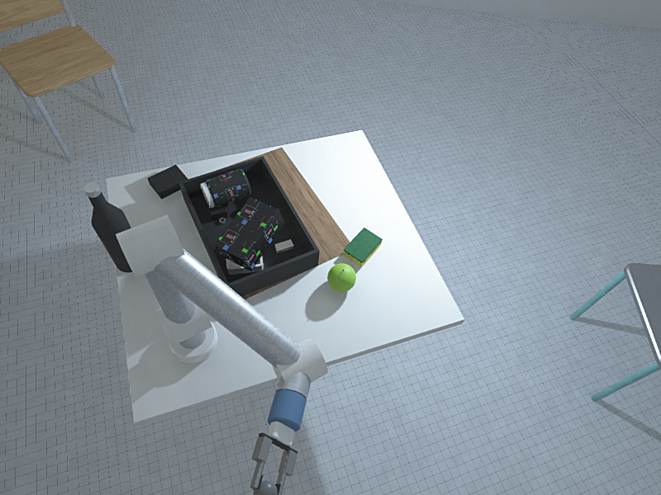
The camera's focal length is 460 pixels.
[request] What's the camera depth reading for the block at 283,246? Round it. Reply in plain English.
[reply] Close to 130 cm.
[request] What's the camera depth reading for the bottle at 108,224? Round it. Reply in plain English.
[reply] Close to 107 cm.
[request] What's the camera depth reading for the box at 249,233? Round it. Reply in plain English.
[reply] Close to 117 cm.
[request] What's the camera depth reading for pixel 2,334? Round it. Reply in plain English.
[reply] Close to 196 cm.
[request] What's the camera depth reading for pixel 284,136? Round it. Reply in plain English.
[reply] Close to 274 cm.
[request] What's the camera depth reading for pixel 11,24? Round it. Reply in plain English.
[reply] Close to 224 cm.
